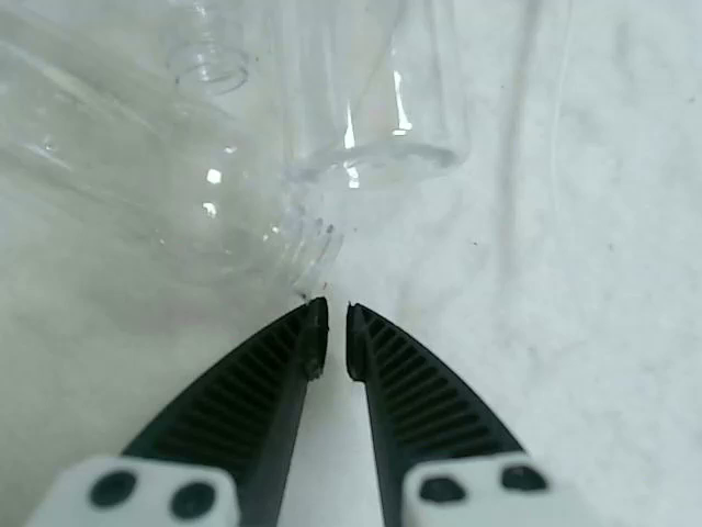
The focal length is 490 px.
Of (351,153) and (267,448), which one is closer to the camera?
(267,448)

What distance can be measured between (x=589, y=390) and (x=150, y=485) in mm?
117

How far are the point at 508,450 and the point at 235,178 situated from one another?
101mm

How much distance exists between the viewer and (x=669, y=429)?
0.14m

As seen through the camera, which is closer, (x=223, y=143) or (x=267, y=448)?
(x=267, y=448)

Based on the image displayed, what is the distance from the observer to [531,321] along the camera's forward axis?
0.14 meters

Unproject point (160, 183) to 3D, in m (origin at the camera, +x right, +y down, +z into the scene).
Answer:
(-0.056, -0.023, 0.140)

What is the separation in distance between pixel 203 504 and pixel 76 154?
0.11m

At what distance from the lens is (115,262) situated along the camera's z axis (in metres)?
0.14

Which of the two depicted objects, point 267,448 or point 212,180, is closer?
point 267,448

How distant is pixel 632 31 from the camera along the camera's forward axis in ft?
0.47

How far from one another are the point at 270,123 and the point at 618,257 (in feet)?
0.35

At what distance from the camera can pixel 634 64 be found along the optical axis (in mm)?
144

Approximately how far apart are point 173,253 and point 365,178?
5.9 centimetres

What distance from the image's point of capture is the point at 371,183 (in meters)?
0.14

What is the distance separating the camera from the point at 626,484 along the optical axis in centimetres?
13.8

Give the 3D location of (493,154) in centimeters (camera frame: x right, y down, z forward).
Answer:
(3.8, -3.1, 14.2)

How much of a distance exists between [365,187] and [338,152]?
0.042 ft

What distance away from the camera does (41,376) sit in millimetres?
140

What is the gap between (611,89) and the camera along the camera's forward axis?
143mm

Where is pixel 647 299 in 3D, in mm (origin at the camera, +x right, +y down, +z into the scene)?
(81, 10, 140)
